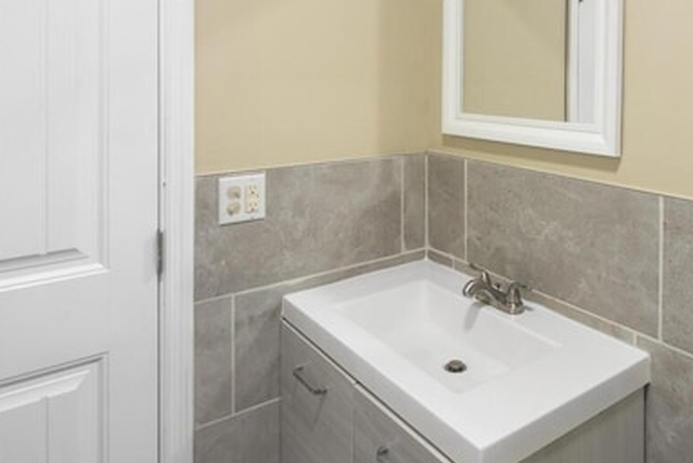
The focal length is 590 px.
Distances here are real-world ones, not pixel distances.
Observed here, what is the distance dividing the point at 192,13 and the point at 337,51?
1.28 feet

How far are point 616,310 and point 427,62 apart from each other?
916 mm

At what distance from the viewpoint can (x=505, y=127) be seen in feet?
4.83

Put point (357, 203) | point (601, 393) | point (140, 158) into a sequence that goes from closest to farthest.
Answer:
point (601, 393) < point (140, 158) < point (357, 203)

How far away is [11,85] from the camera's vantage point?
4.08ft

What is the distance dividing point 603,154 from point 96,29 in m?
1.11

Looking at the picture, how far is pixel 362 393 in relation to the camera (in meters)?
1.25

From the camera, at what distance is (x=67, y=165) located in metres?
1.32

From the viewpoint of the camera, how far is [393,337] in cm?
161

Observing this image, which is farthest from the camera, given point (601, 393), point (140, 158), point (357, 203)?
point (357, 203)

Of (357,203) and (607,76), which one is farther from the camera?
(357,203)

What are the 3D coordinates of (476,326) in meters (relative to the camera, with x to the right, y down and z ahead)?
(0.33, 0.24, 1.49)

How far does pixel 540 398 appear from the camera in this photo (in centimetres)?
105

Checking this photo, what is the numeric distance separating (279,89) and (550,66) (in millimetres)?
685

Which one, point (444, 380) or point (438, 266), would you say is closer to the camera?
point (444, 380)

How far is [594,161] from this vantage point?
1.25 m

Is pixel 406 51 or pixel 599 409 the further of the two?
pixel 406 51

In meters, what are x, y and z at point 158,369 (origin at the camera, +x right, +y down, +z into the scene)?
(-0.42, 0.31, 1.49)

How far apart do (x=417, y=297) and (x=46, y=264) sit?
0.88 m

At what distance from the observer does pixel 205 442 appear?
5.16ft

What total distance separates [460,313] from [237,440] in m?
0.65

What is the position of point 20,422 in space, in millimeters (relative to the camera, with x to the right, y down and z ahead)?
(-652, 382, 1375)

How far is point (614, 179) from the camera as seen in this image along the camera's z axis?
47.8 inches
